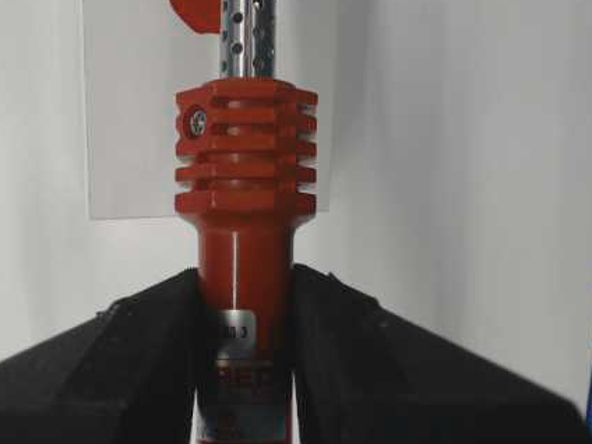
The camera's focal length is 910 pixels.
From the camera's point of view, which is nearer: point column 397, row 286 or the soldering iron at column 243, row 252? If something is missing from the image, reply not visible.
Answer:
The soldering iron at column 243, row 252.
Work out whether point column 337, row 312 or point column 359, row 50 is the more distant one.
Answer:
Point column 359, row 50.
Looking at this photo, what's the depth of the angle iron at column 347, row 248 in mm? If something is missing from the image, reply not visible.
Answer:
not visible
